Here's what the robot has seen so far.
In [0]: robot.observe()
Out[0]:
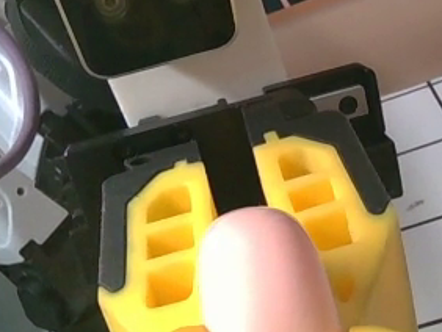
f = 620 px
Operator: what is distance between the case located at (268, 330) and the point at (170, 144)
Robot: 10 cm
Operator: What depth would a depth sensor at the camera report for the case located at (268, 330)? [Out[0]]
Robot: 8 cm
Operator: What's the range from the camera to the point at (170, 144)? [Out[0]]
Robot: 18 cm
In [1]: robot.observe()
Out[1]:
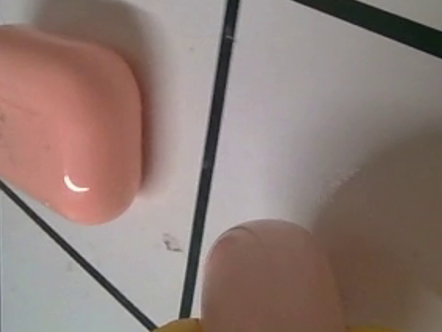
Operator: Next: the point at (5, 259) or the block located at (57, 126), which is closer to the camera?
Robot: the block located at (57, 126)
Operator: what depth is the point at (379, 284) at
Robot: 11 cm
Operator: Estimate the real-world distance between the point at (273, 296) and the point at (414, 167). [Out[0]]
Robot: 52 cm
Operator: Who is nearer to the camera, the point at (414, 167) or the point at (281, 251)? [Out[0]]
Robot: the point at (281, 251)
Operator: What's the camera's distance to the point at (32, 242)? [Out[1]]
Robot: 21 cm
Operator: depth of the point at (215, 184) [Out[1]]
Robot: 14 cm
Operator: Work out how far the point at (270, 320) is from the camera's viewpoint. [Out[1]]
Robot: 8 cm
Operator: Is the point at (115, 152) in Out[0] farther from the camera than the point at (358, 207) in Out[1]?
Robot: yep
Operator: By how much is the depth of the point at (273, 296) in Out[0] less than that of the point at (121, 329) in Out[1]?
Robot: 10 cm
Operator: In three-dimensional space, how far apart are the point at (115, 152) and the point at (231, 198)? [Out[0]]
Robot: 4 cm
